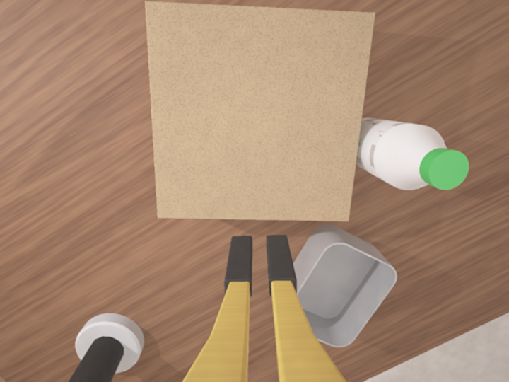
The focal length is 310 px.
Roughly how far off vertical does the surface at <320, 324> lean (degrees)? 0 degrees.
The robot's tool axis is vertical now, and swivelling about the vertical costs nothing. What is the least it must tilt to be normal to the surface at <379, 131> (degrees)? 90 degrees.
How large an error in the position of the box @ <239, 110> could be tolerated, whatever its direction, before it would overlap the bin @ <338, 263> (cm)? 3.1 centimeters.
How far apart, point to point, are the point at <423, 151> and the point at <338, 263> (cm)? 22.7 centimeters.
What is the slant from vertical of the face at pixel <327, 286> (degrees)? 90 degrees.
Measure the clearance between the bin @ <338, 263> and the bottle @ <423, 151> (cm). 8.6 centimeters.
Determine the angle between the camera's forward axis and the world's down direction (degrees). 17 degrees.
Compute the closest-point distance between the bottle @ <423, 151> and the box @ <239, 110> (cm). 0.5 centimeters.
